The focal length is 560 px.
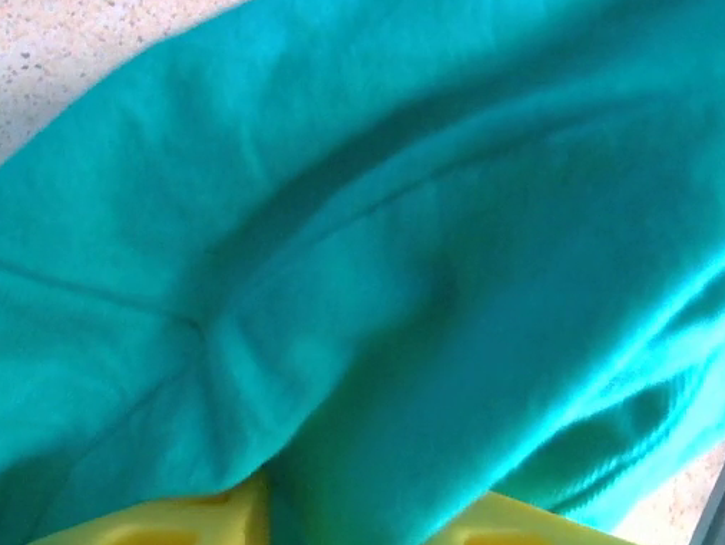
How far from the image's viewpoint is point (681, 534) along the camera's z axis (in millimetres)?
353

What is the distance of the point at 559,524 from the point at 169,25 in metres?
0.381

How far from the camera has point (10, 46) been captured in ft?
0.955

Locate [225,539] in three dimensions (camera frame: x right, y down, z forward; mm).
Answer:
(-17, 32, 65)

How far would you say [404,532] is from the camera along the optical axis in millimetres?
68

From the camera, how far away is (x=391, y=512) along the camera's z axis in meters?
0.069

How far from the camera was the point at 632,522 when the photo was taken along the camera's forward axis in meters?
0.337

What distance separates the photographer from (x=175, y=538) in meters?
0.068

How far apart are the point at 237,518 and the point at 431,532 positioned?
2.5 centimetres

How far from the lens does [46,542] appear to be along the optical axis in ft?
0.206

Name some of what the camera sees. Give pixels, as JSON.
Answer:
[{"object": "shirt", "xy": [354, 310]}]

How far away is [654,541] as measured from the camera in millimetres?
339

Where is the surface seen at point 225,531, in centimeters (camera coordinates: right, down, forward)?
(-1.7, 3.2, 6.7)
